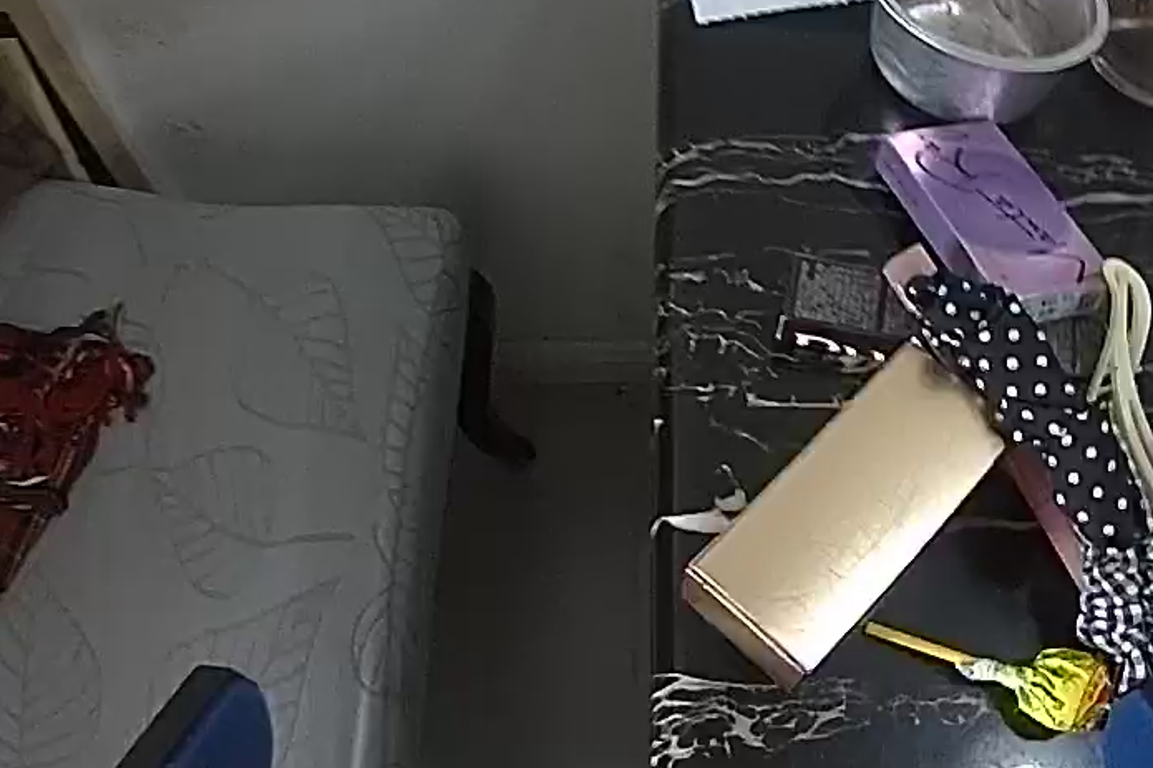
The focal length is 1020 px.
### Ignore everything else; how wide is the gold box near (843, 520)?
4.3 cm

